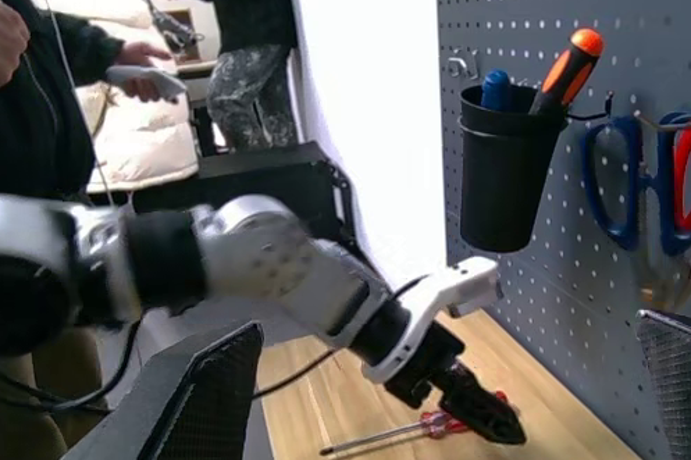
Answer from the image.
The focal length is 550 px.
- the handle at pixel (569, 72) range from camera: 35.3 cm
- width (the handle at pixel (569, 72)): 2.4 cm
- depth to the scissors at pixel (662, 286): 39.0 cm
